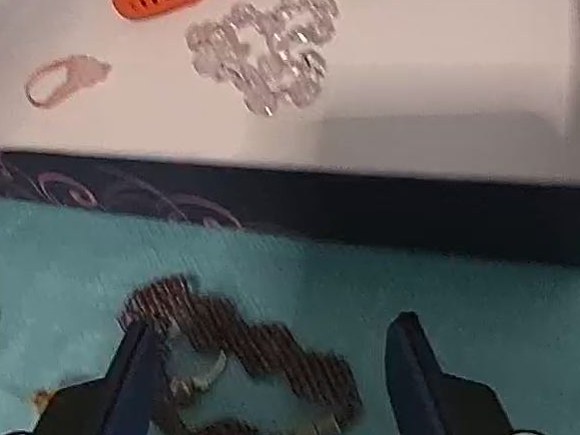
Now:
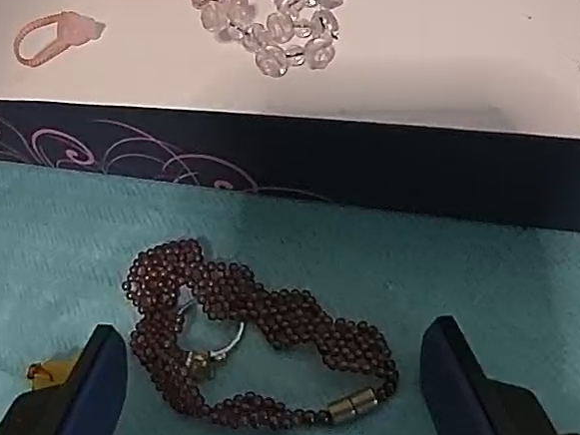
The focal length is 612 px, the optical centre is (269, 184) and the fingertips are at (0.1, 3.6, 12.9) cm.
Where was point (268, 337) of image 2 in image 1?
[246, 367]
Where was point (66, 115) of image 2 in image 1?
[69, 163]
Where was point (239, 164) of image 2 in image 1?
[224, 205]
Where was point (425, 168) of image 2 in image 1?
[387, 209]
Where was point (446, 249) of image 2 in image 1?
[416, 282]
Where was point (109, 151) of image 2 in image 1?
[108, 194]
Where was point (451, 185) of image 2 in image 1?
[414, 223]
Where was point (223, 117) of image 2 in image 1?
[206, 165]
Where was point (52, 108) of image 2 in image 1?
[55, 158]
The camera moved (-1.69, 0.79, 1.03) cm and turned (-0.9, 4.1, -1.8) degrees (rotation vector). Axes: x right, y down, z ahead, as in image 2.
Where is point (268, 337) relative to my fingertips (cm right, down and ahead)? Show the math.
Same point in image 1: (246, 367)
Lens distortion: small
Corrected for the turn = (246, 367) rotated by (0.9, -4.1, 1.8) degrees = (197, 356)
Parallax in x = 197 - 268 = -71 px
Pixels from centre = 197 - 269 = -72 px
Depth = (focal length · move right - pixels from centre · move ahead) / parallax = (612 · (-1.69) - (-72) · 1.03) / (-71) = (-1034.28 - (-74.16)) / (-71) = -960.12 / (-71) = 13.5 cm
Right of the camera = (x - centre x) · depth / focal length = (268 - 269) · 13.5 / 612 = 0.0 cm
Down from the camera = (y - centre y) · depth / focal length = (337 - 184) · 13.5 / 612 = 3.4 cm
Offset = (right, down, depth) - fingertips = (0.0, 3.4, 13.5) - (0.1, 3.6, 12.9) = (-0.1, -0.2, 0.6) cm
Is that point where the fingertips would close? maybe
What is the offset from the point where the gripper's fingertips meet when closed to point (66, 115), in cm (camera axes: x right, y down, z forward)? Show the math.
Same point in image 1: (69, 163)
Lens distortion: small
Corrected for the turn = (69, 163) rotated by (0.9, -4.1, 1.8) degrees = (20, 146)
Parallax in x = 20 - 66 = -46 px
Pixels from centre = 20 - 269 = -249 px
Depth = (focal length · move right - pixels from centre · move ahead) / parallax = (612 · (-1.69) - (-249) · 1.03) / (-46) = (-1034.28 - (-256.47)) / (-46) = -777.81 / (-46) = 16.9 cm
Right of the camera ≈ -5.8 cm
Down from the camera ≈ -2.0 cm
Offset = (right, down, depth) - fingertips = (-5.8, -2.0, 16.9) - (0.1, 3.6, 12.9) = (-5.9, -5.6, 4.0) cm
Is that point where the fingertips would close? no
